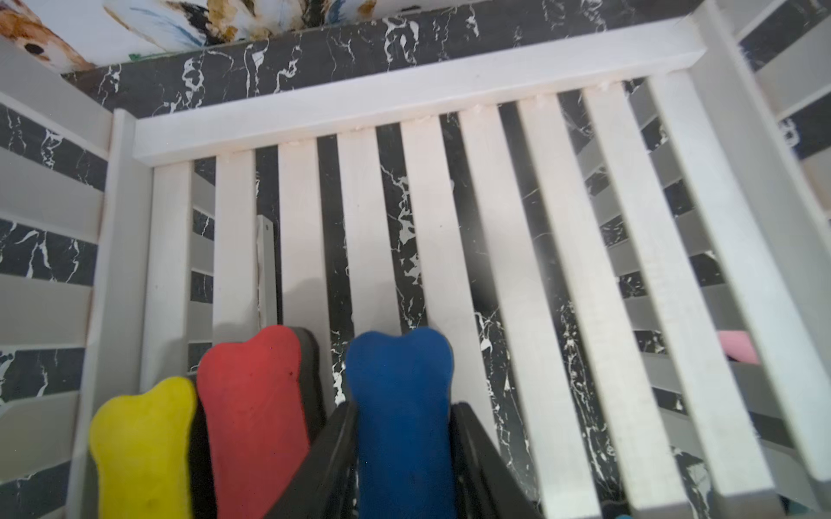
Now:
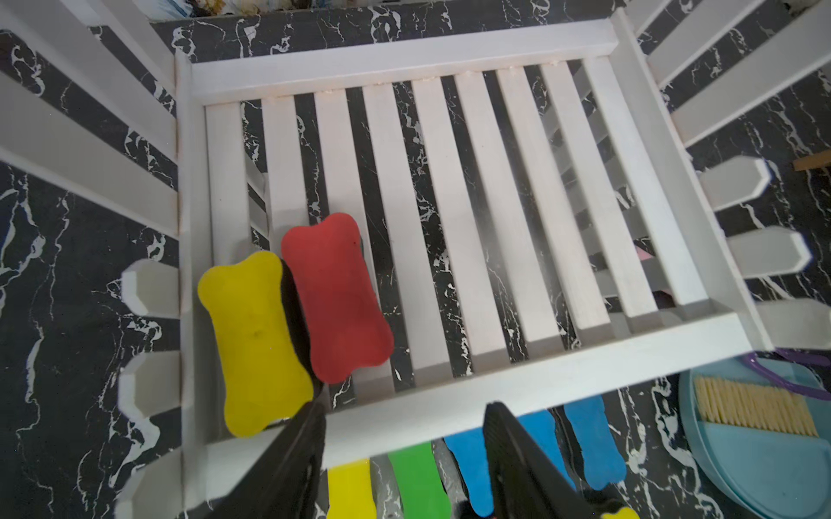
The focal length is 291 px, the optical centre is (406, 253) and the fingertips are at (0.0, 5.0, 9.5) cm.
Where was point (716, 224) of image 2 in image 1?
out of view
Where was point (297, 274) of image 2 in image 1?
[213, 418]
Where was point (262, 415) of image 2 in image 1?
out of view
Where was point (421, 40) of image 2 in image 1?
[421, 67]
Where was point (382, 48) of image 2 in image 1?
[366, 84]
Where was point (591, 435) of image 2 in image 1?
out of view
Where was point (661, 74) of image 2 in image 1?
[784, 99]
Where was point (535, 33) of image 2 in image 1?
[578, 46]
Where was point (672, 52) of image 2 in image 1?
[804, 64]
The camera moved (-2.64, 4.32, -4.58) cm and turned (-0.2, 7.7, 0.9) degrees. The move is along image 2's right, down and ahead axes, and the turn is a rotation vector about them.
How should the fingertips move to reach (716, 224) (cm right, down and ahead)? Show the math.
Same point in image 1: out of view, so can't triangulate
Estimated depth ≈ 16.1 cm
Right of the camera = (x - centre x) · depth / focal length = (716 - 406) · 16.1 / 291 = 17.2 cm
Down from the camera = (y - centre y) · depth / focal length = (224 - 253) · 16.1 / 291 = -1.6 cm
Offset = (right, down, depth) - fingertips = (17.2, -1.6, 16.1) - (0.0, 5.0, 9.5) = (17.2, -6.6, 6.6) cm
Is that point where the fingertips would close? no
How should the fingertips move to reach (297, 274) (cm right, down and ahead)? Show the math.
Same point in image 1: (213, 418)
Lens distortion: small
With the camera's turn undone = (213, 418) rotated by (0.2, -7.7, -0.9) degrees = (154, 438)
Shift in y = 438 - 274 = 164 px
Pixels from centre = 438 - 253 = 185 px
Depth = (focal length · move down - pixels from centre · move ahead) / shift = (291 · 4.32 - 185 · (-4.58)) / 164 = (1257.12 - (-847.3)) / 164 = 2104.42 / 164 = 12.8 cm
Right of the camera = (x - centre x) · depth / focal length = (297 - 406) · 12.8 / 291 = -4.8 cm
Down from the camera = (y - centre y) · depth / focal length = (274 - 253) · 12.8 / 291 = 0.9 cm
Offset = (right, down, depth) - fingertips = (-4.8, 0.9, 12.8) - (0.0, 5.0, 9.5) = (-4.8, -4.1, 3.3) cm
Is that point where the fingertips would close? no
